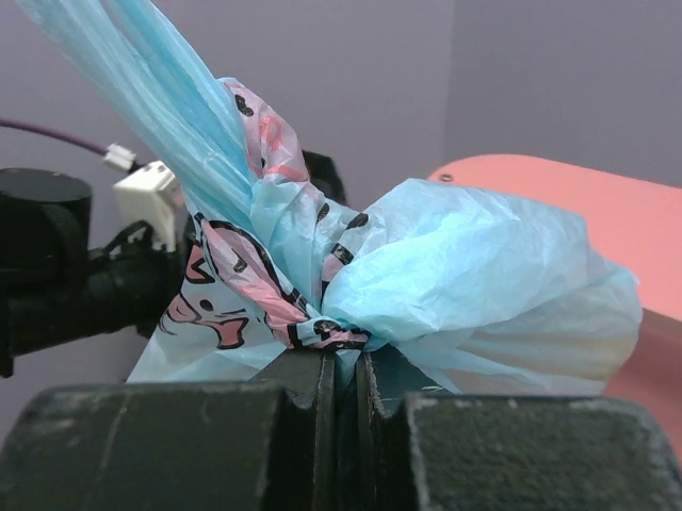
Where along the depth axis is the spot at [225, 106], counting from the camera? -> The spot at [225, 106] lies at roughly 112mm from the camera.
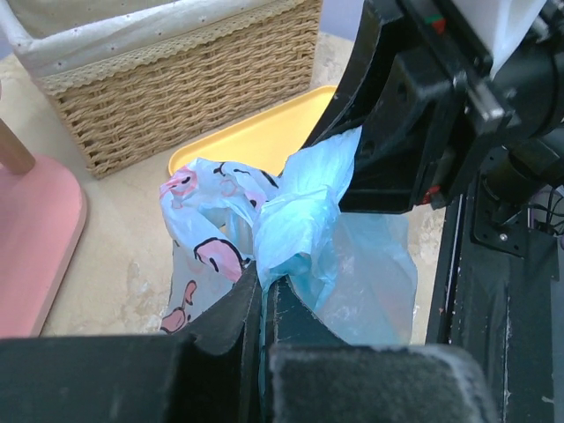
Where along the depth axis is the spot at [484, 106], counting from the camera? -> The spot at [484, 106] lies at roughly 118mm from the camera.
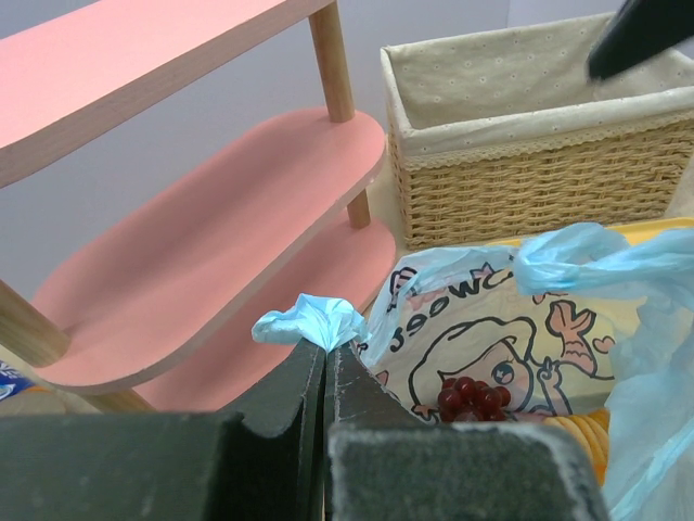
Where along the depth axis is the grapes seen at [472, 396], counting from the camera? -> The grapes seen at [472, 396] lies at roughly 354mm from the camera.
